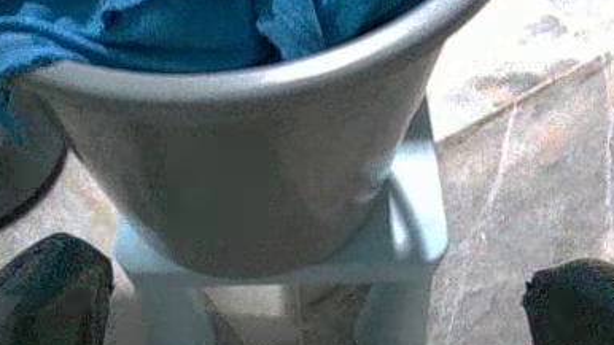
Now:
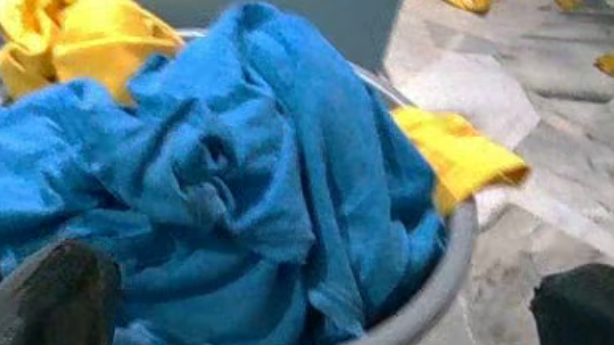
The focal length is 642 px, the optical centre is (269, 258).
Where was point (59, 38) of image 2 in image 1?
out of view
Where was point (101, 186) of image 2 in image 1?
out of view
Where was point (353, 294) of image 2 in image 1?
[307, 18]
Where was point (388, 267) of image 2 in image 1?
out of view
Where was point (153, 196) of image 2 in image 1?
out of view
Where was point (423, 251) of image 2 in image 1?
out of view
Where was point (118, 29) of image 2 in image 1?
out of view
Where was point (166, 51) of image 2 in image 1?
out of view
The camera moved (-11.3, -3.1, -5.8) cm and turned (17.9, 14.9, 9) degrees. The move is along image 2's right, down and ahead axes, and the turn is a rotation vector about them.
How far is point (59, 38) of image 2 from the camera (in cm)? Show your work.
Match in image 1: out of view, so can't triangulate
Depth ~ 41.8 cm
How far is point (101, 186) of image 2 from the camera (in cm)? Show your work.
Match in image 1: out of view, so can't triangulate
Depth ~ 32.7 cm
